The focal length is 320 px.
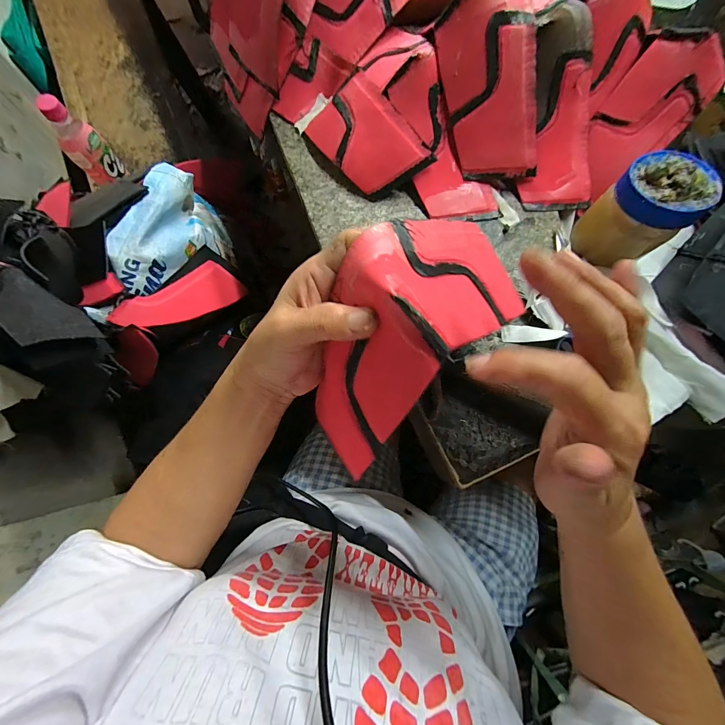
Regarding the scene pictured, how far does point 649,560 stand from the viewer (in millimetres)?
206

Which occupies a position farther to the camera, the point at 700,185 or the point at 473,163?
the point at 473,163

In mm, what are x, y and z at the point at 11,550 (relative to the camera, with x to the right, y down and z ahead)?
(-378, 203, 347)

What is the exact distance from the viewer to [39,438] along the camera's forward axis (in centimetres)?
45.0

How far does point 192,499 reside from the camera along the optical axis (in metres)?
0.247

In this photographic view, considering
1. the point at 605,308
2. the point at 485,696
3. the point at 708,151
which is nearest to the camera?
the point at 605,308

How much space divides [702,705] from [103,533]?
0.429 m

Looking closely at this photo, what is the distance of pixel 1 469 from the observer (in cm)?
40.4

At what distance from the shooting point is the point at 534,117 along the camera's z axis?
1.068 feet

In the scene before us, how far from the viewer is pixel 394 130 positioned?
333 mm

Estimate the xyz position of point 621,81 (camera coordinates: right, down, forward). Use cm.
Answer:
(26.8, -29.1, 33.4)

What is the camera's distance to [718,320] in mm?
335

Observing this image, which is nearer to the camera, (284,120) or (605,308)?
(605,308)

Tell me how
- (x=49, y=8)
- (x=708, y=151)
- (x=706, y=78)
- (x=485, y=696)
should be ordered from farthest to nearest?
(x=49, y=8), (x=708, y=151), (x=706, y=78), (x=485, y=696)

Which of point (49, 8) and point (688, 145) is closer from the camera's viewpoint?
point (688, 145)

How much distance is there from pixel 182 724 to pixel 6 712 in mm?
72

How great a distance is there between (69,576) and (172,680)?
0.333 feet

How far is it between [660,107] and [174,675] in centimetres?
61.5

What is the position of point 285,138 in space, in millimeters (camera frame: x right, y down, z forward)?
(-90, -263, 378)

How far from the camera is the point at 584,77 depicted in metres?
0.321

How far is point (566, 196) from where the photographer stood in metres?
0.366

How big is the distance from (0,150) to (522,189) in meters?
0.909

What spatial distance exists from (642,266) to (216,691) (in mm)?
543
